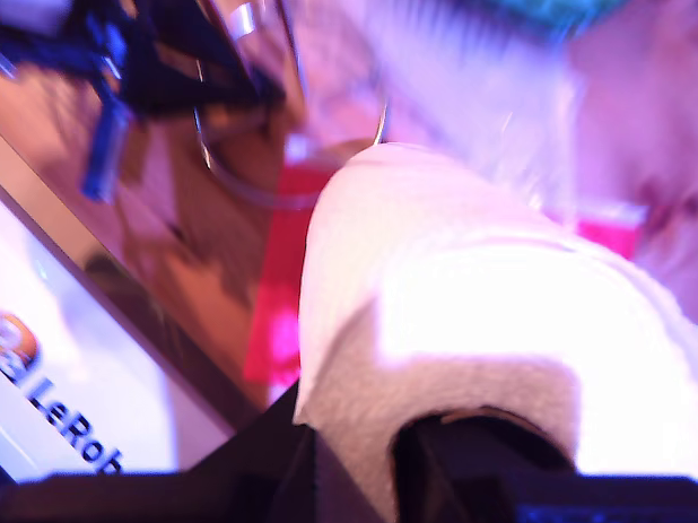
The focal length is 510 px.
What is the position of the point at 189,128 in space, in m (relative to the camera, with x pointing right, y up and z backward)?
(-0.113, 0.095, -0.365)

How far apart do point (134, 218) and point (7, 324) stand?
113 mm

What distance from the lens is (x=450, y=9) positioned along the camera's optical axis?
35.7 centimetres

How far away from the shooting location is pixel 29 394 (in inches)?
14.05

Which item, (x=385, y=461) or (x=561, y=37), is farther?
(x=561, y=37)

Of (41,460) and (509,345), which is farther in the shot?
(41,460)

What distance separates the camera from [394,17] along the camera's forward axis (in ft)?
1.173

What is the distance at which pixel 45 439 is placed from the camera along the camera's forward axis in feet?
1.169

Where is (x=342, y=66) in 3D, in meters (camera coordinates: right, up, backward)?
(-0.004, 0.138, -0.361)

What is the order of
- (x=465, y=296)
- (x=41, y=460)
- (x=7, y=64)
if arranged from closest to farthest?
(x=465, y=296)
(x=7, y=64)
(x=41, y=460)

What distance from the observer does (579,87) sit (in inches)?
14.25

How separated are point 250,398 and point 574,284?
0.314 metres

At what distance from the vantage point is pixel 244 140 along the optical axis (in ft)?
1.196

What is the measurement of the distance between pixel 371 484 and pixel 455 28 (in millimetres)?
338

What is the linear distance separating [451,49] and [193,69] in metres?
0.175

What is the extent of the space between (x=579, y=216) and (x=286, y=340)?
227 millimetres

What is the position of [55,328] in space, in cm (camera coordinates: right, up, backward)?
(-20.4, -4.6, -36.0)

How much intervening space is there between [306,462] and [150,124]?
33.6 centimetres

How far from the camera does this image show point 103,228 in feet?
1.206

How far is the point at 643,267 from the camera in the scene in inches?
14.48

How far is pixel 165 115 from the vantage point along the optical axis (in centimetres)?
30.2

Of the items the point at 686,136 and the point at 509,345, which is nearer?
the point at 509,345

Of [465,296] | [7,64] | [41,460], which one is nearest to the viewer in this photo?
[465,296]
